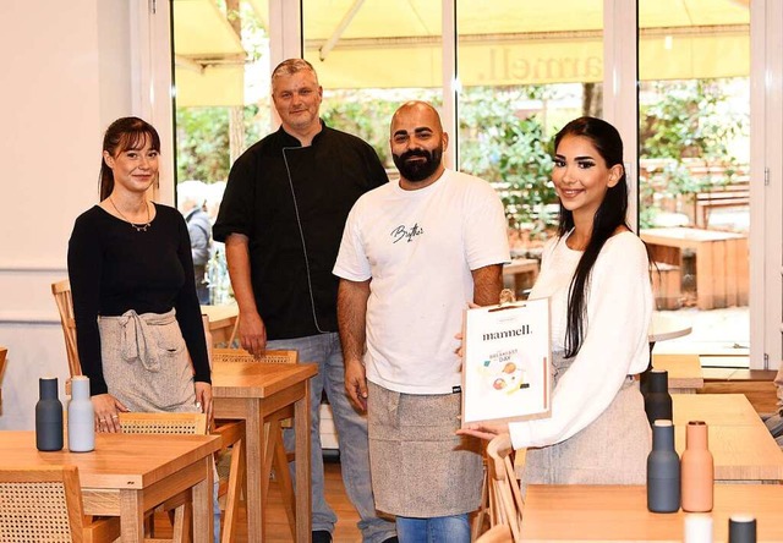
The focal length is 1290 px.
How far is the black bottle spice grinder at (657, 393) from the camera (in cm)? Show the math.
Endpoints: (654, 369), (660, 420)
Actual span ≈ 13.4 cm
Span in the image = √((660 − 654)² + (420 − 369)²) = 51 px
Distance = focal length × actual span ÷ span in the image = 1290 × 13.4 ÷ 51 = 338.9 cm
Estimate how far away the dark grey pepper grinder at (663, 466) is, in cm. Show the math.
Endpoints: (663, 419), (663, 513)
Actual span ≈ 19.3 cm
Span in the image = 513 − 419 = 94 px
Distance = focal length × actual span ÷ span in the image = 1290 × 19.3 ÷ 94 = 264.9 cm
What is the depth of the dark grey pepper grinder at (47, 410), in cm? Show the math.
Endpoints: (49, 378), (49, 452)
Actual span ≈ 20.4 cm
Span in the image = 452 − 378 = 74 px
Distance = focal length × actual span ÷ span in the image = 1290 × 20.4 ÷ 74 = 355.6 cm
